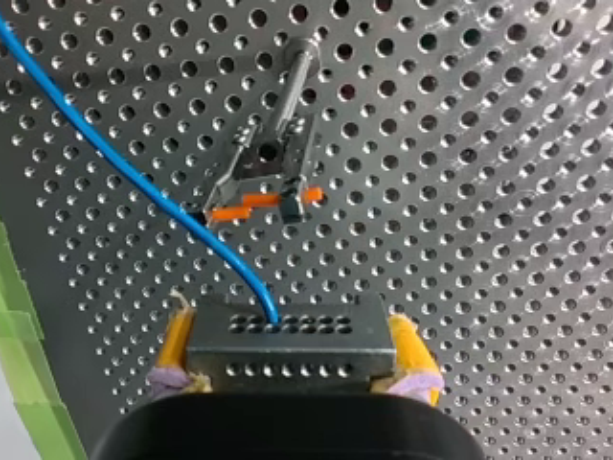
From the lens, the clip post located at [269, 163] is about 19 centimeters away.
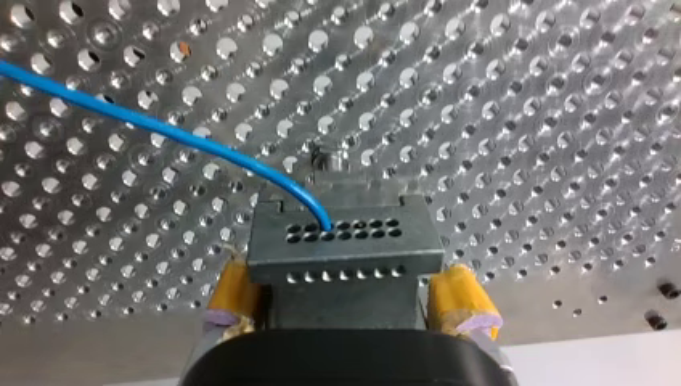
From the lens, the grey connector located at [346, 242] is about 12 centimeters away.
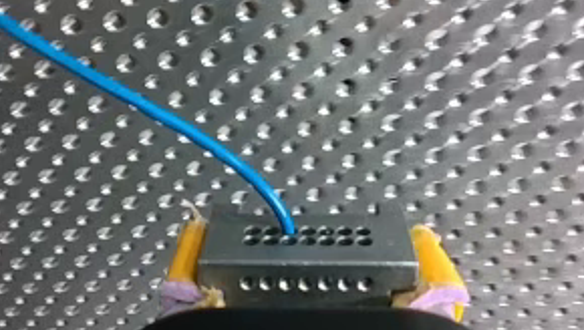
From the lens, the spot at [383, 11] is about 25 centimeters away.
